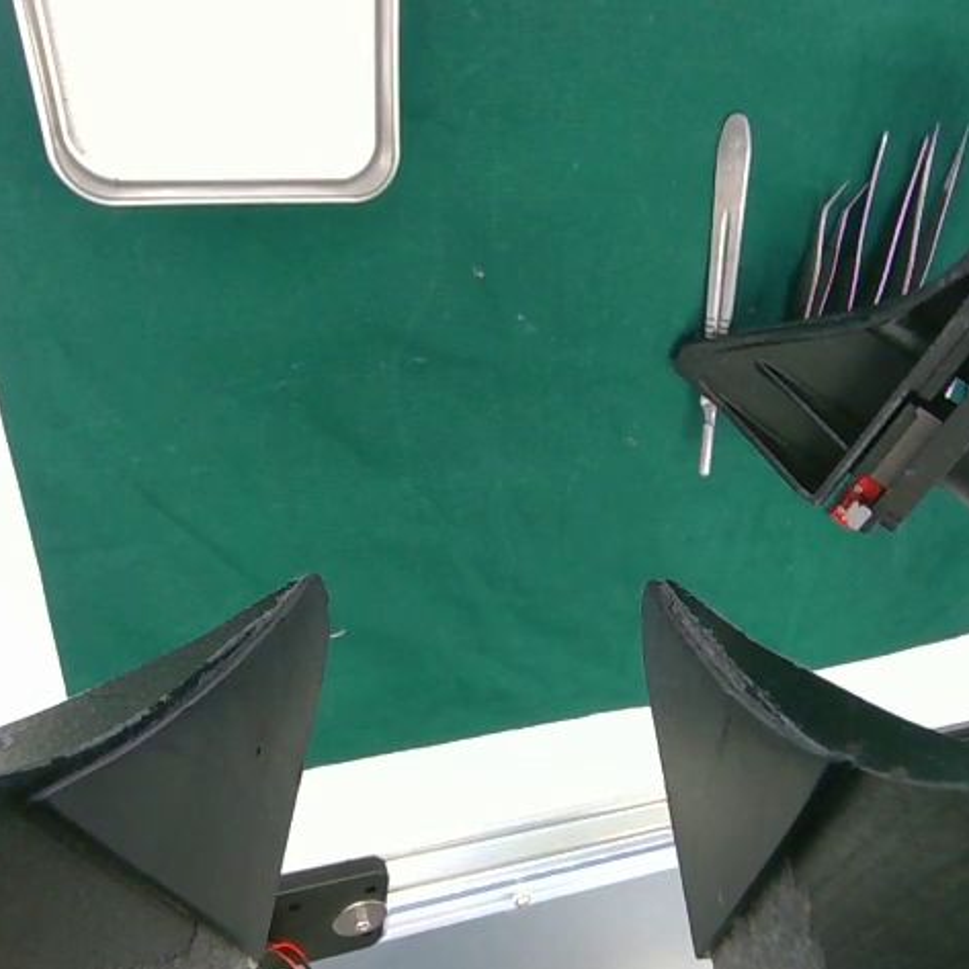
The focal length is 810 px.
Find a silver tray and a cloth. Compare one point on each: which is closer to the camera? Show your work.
Silver tray: at (171, 101), depth: about 22.1 cm
Cloth: at (410, 398), depth: about 29.2 cm
Comparison: 22.1 < 29.2
Answer: silver tray
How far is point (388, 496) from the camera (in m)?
0.311
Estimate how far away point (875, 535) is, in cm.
42.6
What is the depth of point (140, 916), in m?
0.075
